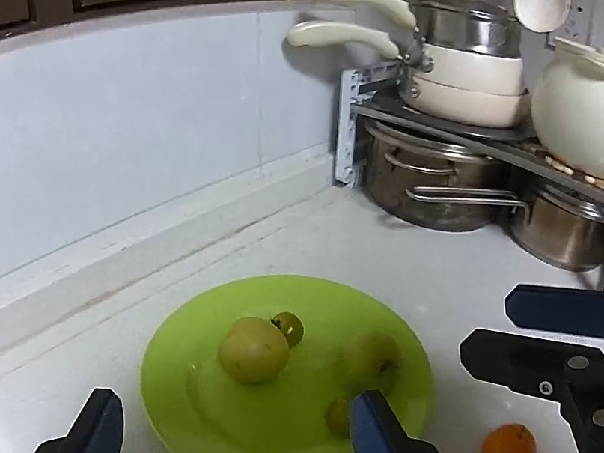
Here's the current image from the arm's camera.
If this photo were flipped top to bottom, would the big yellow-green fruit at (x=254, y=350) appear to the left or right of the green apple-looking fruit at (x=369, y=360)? left
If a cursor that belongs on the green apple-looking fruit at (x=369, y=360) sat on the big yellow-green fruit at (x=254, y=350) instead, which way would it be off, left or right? left
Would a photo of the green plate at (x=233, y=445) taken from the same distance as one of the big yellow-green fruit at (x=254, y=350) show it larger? yes
